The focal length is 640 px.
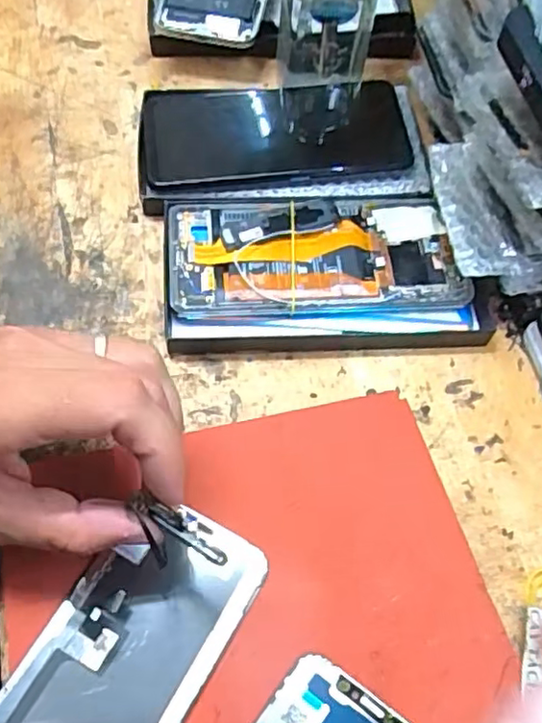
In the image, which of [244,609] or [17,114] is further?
[17,114]

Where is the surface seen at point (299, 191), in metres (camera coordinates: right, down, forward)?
(0.016, -0.100, 0.389)

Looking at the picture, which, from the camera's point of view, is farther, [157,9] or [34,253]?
[157,9]

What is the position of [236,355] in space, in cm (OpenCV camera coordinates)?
(-1.8, -0.3, 33.9)

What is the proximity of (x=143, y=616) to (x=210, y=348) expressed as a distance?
5.46 inches

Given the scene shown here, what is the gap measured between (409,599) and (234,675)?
8.2 centimetres

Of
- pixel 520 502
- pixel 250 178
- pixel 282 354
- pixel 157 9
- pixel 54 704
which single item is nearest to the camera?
pixel 54 704

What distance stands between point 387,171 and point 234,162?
0.299ft

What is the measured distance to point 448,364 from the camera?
0.345 meters

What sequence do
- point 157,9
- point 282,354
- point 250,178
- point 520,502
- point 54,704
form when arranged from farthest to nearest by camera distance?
point 157,9, point 250,178, point 282,354, point 520,502, point 54,704

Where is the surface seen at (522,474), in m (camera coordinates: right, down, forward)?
(0.123, 0.056, 0.315)

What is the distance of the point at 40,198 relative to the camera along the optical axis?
0.390 m

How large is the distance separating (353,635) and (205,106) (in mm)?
319

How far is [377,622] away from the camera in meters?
0.267

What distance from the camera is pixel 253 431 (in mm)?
313

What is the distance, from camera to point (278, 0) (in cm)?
47.1

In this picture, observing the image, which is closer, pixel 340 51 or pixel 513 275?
pixel 513 275

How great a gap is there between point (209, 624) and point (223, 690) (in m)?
0.026

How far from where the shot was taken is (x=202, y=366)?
0.335 metres

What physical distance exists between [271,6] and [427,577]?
0.393 meters

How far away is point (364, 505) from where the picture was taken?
0.961ft

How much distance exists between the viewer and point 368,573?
27.8cm

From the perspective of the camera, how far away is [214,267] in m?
0.351
